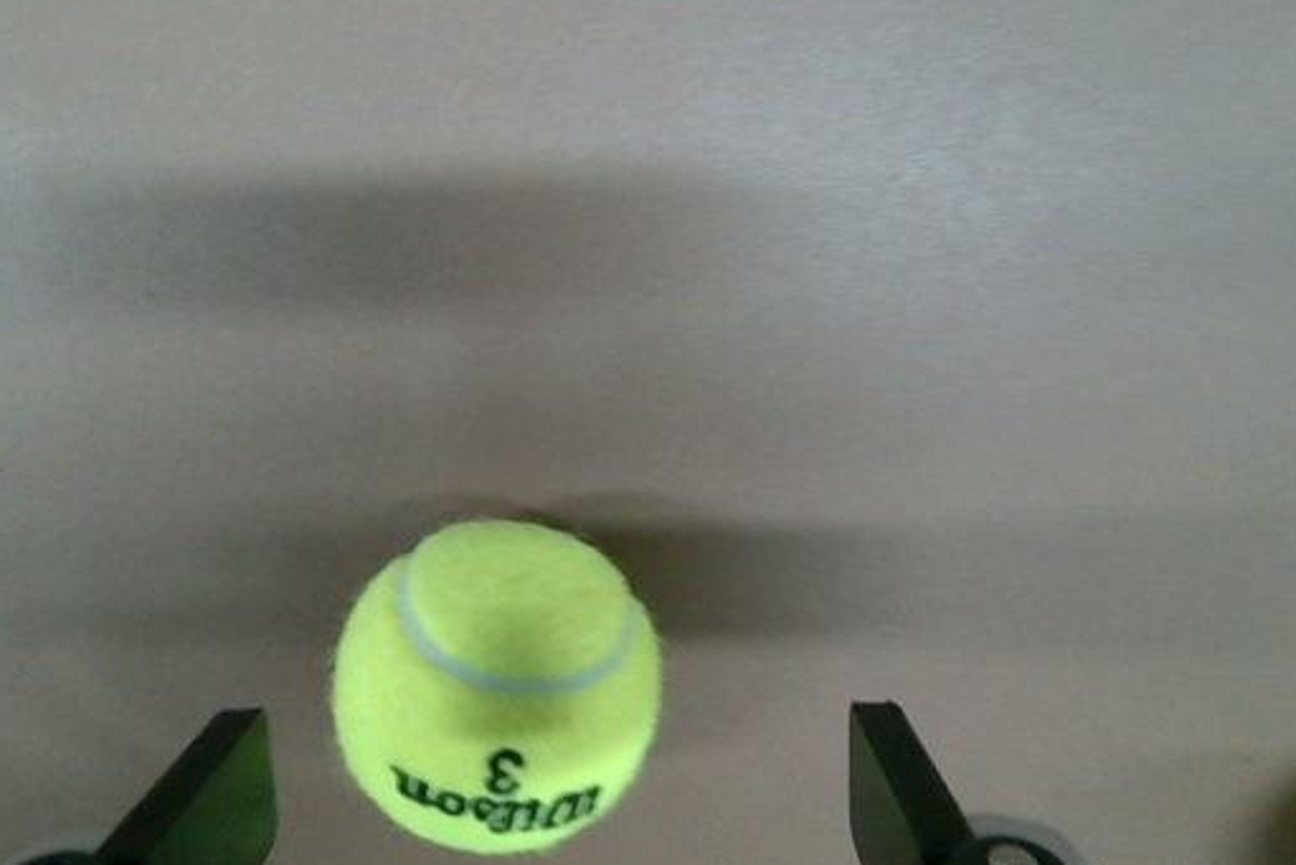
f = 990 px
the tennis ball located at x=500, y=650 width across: 6.6 cm
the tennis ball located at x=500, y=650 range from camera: 18.8 cm
